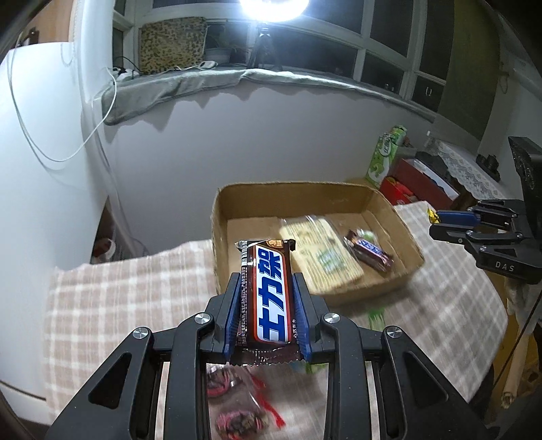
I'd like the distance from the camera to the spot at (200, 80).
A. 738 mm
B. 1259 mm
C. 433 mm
C. 433 mm

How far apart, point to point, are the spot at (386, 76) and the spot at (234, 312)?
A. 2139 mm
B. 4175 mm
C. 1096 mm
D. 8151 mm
A. 2139 mm

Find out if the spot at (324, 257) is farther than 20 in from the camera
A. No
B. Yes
A. No

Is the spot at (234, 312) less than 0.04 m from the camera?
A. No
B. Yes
A. No

